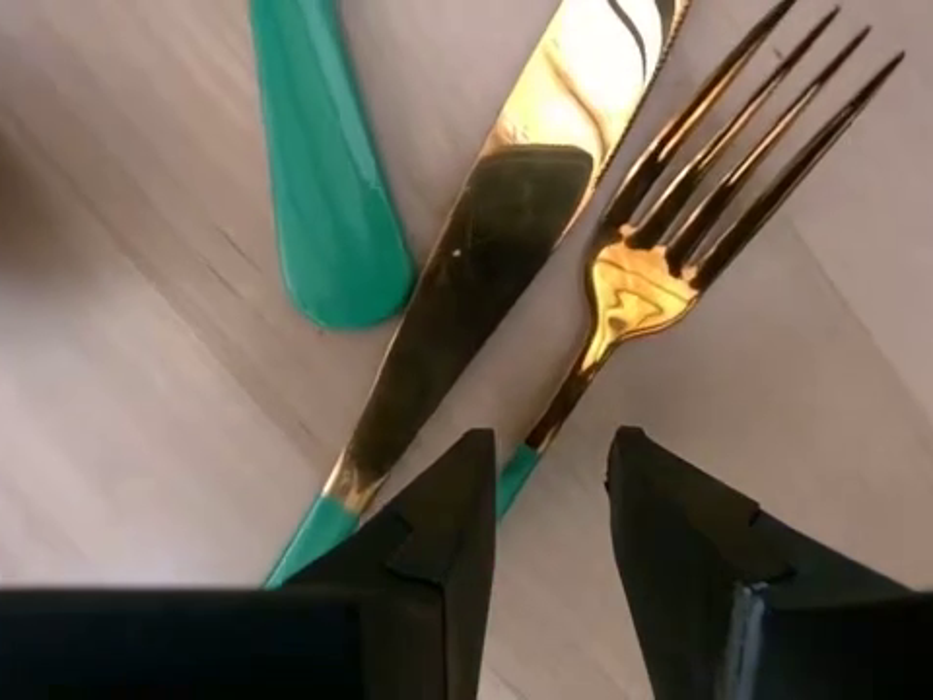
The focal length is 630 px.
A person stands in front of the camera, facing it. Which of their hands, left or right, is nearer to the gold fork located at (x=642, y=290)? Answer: left
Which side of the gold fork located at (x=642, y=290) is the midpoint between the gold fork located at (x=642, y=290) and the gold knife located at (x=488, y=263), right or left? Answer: left
